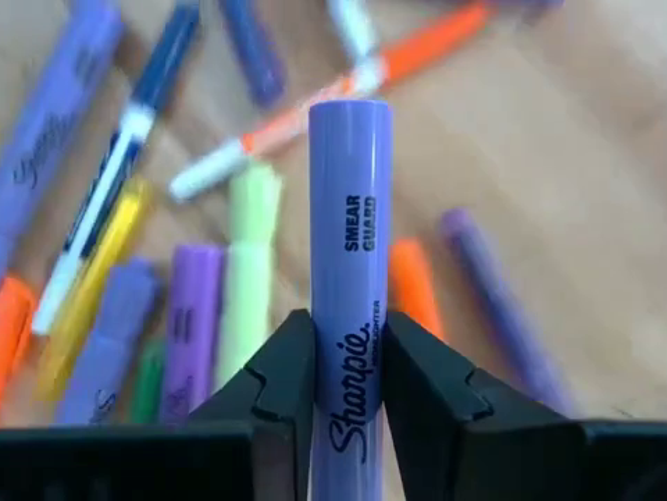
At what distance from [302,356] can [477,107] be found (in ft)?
0.443

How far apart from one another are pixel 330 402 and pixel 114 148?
12.4 cm

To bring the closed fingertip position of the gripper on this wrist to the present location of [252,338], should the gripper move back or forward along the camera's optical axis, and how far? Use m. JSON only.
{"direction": "forward", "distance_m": 0.041}

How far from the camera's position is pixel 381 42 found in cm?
17.5

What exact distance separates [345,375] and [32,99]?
15.0 centimetres

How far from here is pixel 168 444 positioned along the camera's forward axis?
34mm

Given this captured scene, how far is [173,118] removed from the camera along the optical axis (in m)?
0.169

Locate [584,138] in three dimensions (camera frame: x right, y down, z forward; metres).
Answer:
(0.095, -0.042, 0.176)

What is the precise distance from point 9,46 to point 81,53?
39mm

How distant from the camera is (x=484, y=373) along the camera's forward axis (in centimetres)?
7.4

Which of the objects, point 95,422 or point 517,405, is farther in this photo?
point 95,422

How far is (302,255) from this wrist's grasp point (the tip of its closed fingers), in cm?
6.2

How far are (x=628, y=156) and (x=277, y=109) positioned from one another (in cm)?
13.4

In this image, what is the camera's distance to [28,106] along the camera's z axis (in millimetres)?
153

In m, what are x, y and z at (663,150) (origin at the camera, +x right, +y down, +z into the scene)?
(0.125, -0.038, 0.177)

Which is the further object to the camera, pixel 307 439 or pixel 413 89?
pixel 413 89

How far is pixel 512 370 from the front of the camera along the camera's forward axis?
6.60 inches

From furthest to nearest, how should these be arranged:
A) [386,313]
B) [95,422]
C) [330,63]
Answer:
1. [330,63]
2. [95,422]
3. [386,313]

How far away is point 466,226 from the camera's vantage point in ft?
0.553

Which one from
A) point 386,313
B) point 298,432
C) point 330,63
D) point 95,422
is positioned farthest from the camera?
point 330,63

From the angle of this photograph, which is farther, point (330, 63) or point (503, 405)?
point (330, 63)

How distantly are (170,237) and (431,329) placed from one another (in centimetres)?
10.1

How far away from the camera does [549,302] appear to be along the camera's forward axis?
0.170 meters

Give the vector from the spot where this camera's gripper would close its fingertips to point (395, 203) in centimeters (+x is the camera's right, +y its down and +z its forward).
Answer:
(1.9, -3.6, 6.1)

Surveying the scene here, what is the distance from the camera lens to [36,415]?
0.157 meters

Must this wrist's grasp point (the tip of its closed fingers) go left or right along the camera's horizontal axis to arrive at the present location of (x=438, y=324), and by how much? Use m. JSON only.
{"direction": "right", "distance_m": 0.034}

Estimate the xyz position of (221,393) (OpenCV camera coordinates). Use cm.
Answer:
(-1.6, 2.1, 6.5)
